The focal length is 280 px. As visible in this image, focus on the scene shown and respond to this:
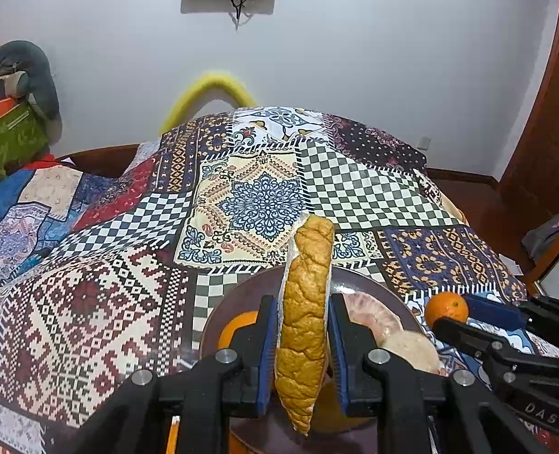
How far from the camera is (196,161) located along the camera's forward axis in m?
0.476

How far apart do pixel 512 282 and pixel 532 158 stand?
6.207ft

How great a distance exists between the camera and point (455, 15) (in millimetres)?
968

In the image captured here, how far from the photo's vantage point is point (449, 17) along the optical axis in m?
0.980

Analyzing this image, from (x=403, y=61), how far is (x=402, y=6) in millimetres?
321

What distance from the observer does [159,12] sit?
2.923 feet

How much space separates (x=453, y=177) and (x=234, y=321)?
6.804 ft

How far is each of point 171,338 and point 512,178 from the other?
233.6cm

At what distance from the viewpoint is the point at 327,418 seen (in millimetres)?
151

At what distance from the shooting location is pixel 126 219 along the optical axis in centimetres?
36.2

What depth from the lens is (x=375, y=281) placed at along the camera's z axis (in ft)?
0.888

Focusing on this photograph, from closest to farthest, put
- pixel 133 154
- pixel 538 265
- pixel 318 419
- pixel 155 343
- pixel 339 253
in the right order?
1. pixel 318 419
2. pixel 155 343
3. pixel 339 253
4. pixel 133 154
5. pixel 538 265

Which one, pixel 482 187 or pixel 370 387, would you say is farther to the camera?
pixel 482 187

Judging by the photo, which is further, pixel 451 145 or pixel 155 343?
pixel 451 145

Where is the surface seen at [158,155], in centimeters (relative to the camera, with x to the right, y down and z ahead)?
(-23.9, -14.1, 50.5)

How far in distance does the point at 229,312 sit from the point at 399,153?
1.726 ft

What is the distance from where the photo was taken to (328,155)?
452 millimetres

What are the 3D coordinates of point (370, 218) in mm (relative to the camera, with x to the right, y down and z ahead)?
(127, -12, 381)

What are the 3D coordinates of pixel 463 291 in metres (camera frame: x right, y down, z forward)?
(0.221, 0.078, 0.281)

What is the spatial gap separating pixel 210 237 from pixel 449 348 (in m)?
0.304

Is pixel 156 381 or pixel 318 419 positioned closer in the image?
pixel 156 381

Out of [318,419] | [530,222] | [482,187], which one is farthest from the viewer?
[482,187]

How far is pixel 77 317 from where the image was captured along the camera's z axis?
20.6cm
